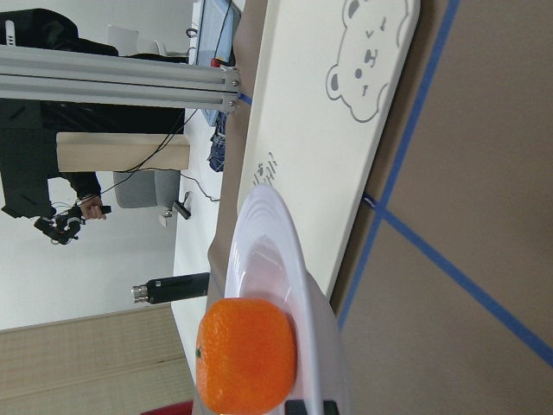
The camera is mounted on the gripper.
The camera is separated from the spot at pixel (373, 75) by 360 millimeters.
In the real scene, the spot at pixel (533, 20) and the spot at pixel (373, 75) are separated by 140 millimeters, point to point.
In the real scene, the spot at pixel (310, 246) and the spot at pixel (74, 370) are separated by 1669 millimeters, point to point.
Comparing the spot at pixel (323, 175) with the spot at pixel (74, 370), the object at greater depth is the spot at pixel (74, 370).
Looking through the camera, the spot at pixel (310, 246) is about 474 millimeters away.
Given the spot at pixel (533, 20) and the spot at pixel (324, 346), the farther one from the lens is the spot at pixel (533, 20).
Measured from the camera, the spot at pixel (400, 394) is 360 millimeters away.
